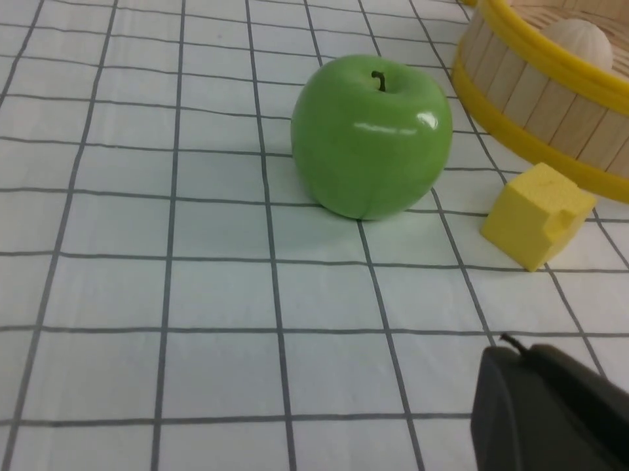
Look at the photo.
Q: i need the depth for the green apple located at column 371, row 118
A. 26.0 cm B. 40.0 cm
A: A
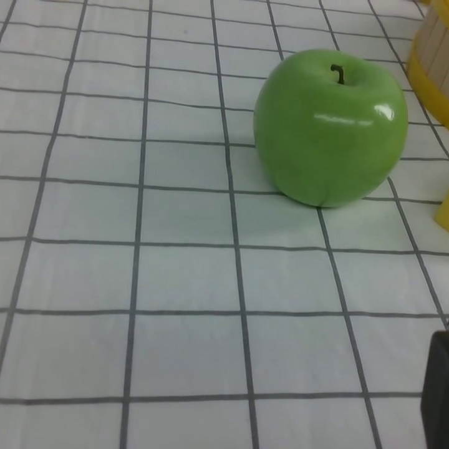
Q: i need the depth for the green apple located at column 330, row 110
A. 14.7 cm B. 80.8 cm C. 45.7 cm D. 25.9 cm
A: D
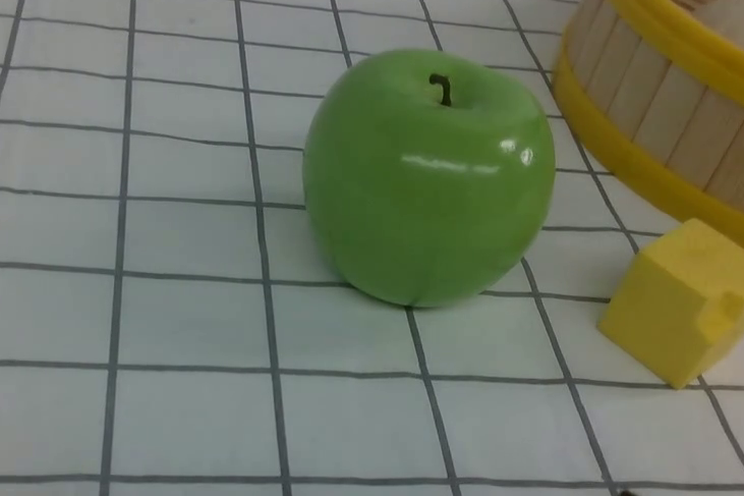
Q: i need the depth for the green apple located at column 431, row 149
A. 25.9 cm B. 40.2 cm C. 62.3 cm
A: A
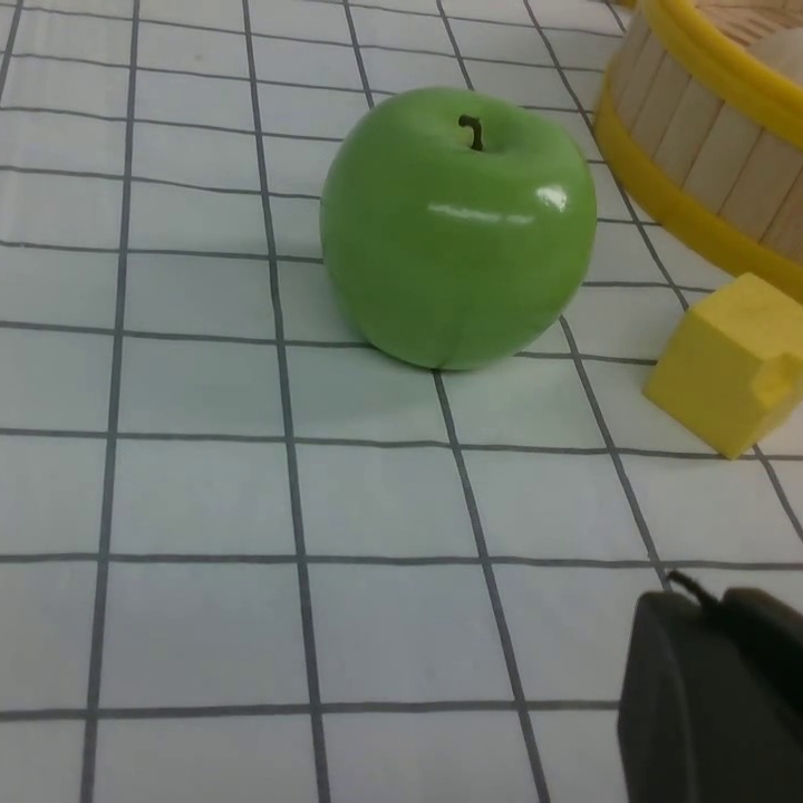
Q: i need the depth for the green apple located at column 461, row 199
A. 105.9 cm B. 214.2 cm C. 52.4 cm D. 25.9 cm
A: D
